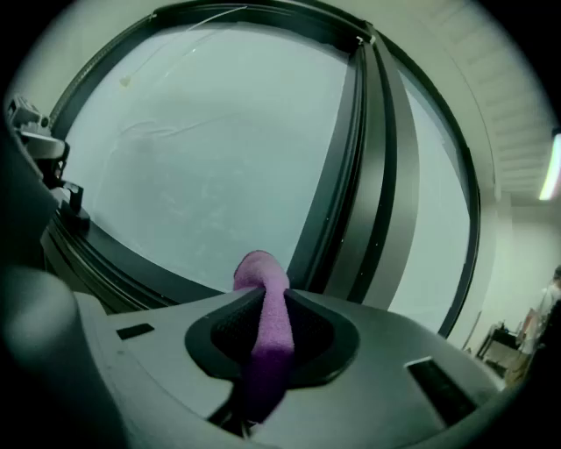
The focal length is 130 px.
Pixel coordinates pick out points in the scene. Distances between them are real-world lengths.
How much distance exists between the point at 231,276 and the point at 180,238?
79 millimetres

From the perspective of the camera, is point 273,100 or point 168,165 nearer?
point 168,165

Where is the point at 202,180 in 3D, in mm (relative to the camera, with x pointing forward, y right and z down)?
(143, -96, -53)

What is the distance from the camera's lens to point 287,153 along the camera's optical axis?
16.1cm

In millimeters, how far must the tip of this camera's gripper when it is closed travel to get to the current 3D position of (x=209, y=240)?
92

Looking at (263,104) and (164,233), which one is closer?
(164,233)

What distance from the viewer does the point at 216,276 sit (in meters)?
0.14

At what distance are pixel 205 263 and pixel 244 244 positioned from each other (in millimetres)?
54

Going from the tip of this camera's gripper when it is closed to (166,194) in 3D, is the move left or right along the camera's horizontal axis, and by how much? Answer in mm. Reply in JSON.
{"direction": "left", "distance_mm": 136}

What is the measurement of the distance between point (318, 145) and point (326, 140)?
0.02m

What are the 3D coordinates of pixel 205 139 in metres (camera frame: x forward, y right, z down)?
(0.142, -0.098, -0.110)

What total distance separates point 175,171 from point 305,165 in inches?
6.67

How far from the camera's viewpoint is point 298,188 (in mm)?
164

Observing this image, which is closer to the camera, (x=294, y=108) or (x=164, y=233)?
(x=164, y=233)

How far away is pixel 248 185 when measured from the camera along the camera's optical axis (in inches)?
6.01

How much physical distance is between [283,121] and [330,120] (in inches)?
3.15

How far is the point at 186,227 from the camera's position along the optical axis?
138mm

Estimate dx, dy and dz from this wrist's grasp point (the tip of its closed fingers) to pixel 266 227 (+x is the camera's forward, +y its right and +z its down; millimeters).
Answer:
(49, -10, -49)

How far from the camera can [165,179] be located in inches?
5.24

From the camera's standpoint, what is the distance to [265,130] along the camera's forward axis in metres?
0.16

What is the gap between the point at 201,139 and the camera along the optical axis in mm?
141

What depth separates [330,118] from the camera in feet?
0.58

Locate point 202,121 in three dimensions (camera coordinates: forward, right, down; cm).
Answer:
(14.1, -11.0, -14.3)

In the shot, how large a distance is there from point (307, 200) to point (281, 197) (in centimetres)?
3.4
